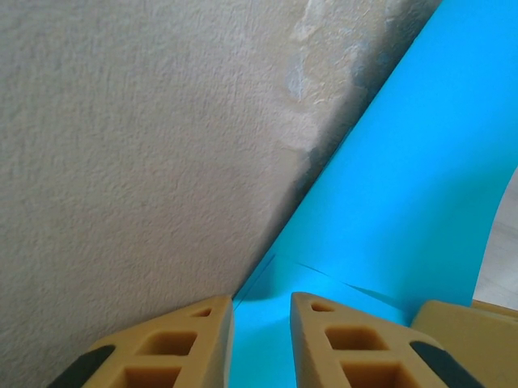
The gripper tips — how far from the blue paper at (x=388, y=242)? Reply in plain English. The gap between the jaw tips and the blue paper at (x=388, y=242) is about 5.8 cm.
